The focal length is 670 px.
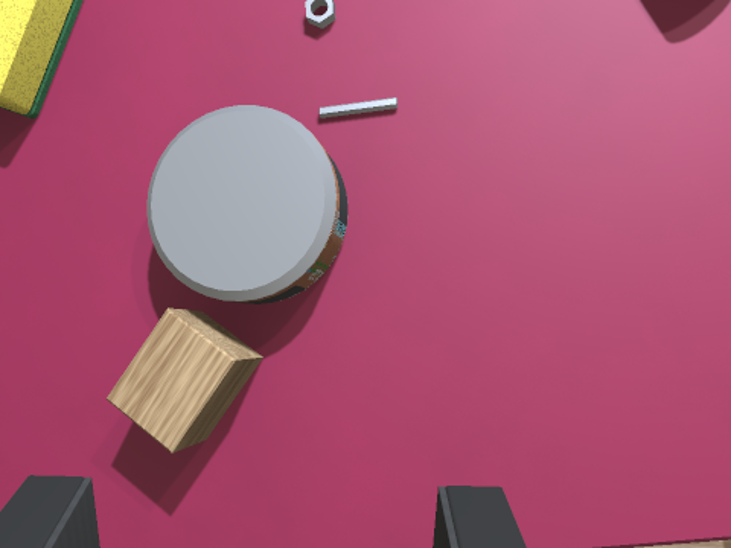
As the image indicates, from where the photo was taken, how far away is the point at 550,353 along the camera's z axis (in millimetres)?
287

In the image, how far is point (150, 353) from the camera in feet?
0.903

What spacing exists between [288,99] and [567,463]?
20.6 centimetres

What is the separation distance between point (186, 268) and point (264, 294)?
0.116ft

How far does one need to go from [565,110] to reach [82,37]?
0.242m

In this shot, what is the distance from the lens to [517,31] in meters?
0.302

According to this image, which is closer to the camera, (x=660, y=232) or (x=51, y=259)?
(x=660, y=232)

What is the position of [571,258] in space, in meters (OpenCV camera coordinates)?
(0.089, -0.007, 0.290)

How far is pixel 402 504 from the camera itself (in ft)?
0.955

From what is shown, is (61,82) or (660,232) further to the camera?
(61,82)

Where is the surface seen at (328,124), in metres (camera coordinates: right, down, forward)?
(-0.018, -0.070, 0.312)

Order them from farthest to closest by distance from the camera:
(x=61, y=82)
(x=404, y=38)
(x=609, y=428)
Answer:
(x=61, y=82) > (x=404, y=38) > (x=609, y=428)

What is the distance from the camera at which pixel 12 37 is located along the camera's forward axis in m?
0.307

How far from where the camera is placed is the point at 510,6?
11.96 inches

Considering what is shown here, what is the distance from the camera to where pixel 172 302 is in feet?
1.038

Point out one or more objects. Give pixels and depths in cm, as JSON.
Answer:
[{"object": "can", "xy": [247, 206], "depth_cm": 27.8}, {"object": "block", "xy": [183, 378], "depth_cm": 27.2}, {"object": "nut", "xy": [322, 19], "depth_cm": 31.0}]

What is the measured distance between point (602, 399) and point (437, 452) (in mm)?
73

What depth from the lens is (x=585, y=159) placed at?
29.2 centimetres
